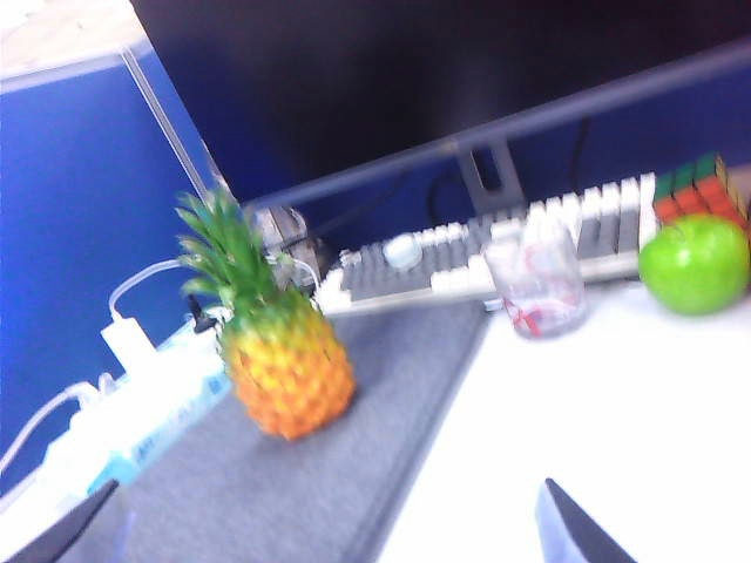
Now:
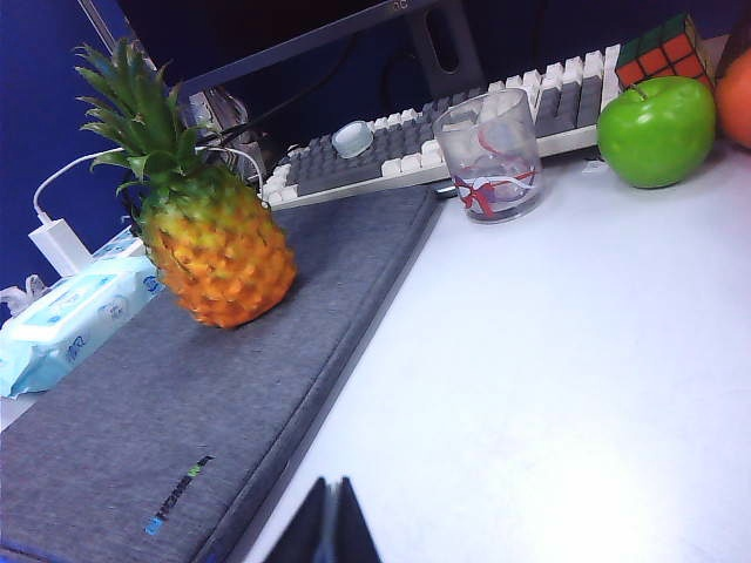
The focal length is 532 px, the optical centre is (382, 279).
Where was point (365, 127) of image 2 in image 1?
[414, 240]
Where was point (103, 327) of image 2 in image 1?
[171, 429]
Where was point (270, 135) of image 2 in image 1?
[324, 240]
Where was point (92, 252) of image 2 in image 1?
[155, 346]
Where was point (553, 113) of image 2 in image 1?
[593, 237]
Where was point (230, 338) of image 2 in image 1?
[293, 449]
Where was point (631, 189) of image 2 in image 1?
[672, 314]
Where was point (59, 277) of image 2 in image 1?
[123, 371]
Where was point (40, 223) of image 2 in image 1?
[112, 321]
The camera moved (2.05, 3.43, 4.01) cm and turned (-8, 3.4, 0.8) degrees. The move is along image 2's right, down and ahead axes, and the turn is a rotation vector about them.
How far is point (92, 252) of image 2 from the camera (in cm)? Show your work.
Match in image 1: (155, 346)
Lens distortion: small
With the camera's turn undone = (155, 346) rotated by (8, -3.4, -0.8) degrees = (119, 276)
Disparity in x = 119 - 92 = 27 px
Pixels from centre = 119 - 382 = -263 px
Depth = (focal length · move right - pixels from centre · move ahead) / disparity = (532 · 2.05 - (-263) · 4.01) / 27 = (1090.6 - (-1054.63)) / 27 = 2145.23 / 27 = 79.5 cm
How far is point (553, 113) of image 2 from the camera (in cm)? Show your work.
Match in image 1: (593, 237)
Lens distortion: small
With the camera's turn undone = (593, 237) rotated by (8, -3.4, -0.8) degrees = (560, 160)
Disparity in y = 160 - 113 = 47 px
Pixels from centre = 160 - 279 = -119 px
Depth = (focal length · move down - pixels from centre · move ahead) / disparity = (532 · 3.43 - (-119) · 4.01) / 47 = (1824.76 - (-477.19)) / 47 = 2301.95 / 47 = 49.0 cm
